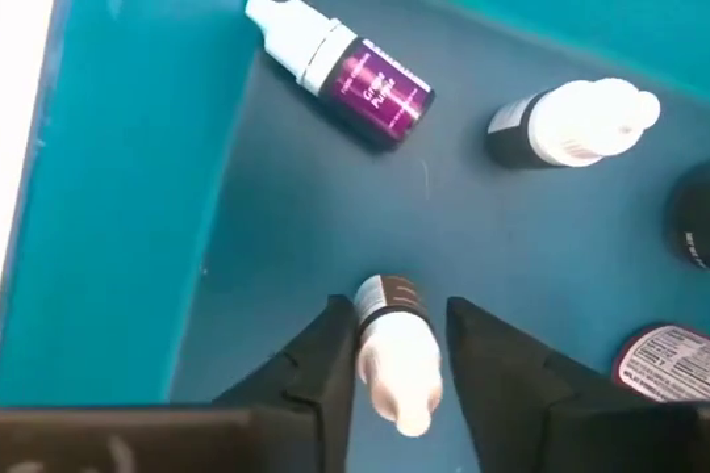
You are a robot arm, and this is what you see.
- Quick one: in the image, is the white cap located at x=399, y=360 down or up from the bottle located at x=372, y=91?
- Down
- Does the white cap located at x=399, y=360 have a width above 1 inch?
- No
